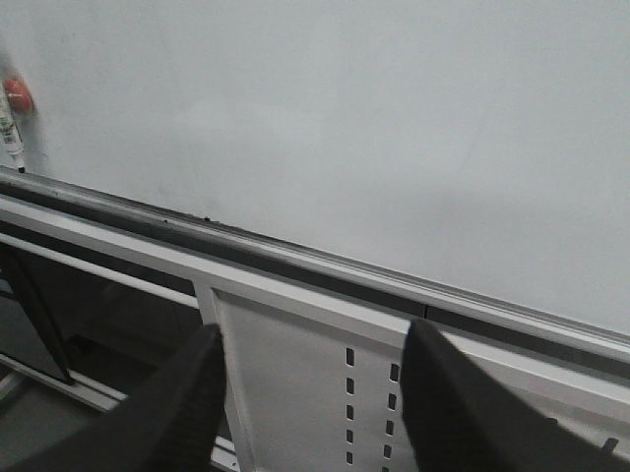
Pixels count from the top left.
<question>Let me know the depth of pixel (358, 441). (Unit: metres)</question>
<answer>Approximately 0.496 metres.</answer>
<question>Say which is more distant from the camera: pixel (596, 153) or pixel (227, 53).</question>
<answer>Pixel (227, 53).</answer>
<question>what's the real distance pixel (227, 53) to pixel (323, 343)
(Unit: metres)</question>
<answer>Approximately 0.254 metres.</answer>
